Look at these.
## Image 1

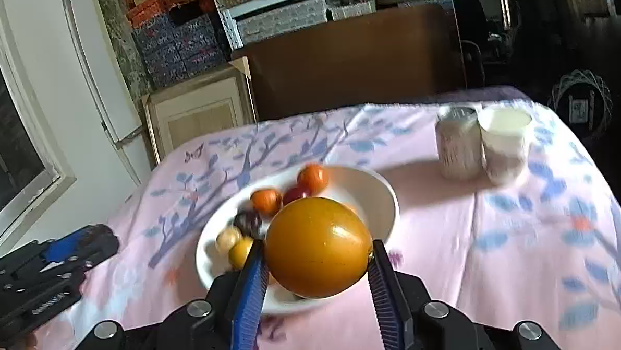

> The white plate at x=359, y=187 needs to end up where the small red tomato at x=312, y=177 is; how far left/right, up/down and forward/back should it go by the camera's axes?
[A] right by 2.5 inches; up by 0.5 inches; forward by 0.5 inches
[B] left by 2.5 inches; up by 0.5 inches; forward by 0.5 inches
B
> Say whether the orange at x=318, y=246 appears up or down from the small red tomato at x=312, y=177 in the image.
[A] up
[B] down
B
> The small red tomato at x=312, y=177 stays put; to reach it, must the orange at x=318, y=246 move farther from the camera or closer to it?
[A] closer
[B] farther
B
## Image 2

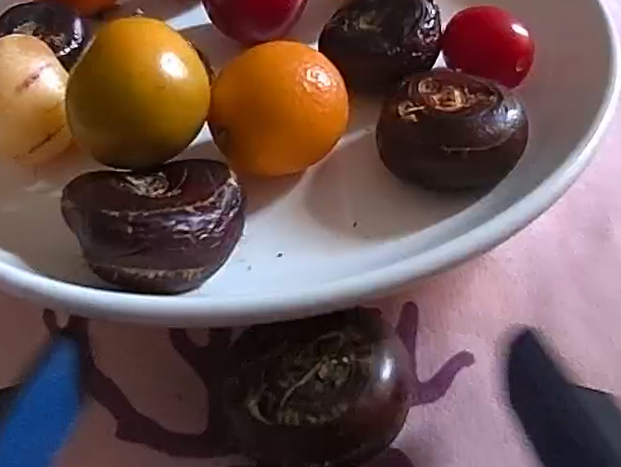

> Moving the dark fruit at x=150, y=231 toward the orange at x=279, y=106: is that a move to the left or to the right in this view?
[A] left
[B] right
B
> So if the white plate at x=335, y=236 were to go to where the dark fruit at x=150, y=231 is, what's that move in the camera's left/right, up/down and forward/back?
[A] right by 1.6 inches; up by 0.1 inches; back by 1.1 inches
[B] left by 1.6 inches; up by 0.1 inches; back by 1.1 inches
B
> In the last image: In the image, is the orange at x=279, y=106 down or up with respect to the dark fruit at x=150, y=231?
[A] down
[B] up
B
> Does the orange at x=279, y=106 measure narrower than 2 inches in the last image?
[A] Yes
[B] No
A
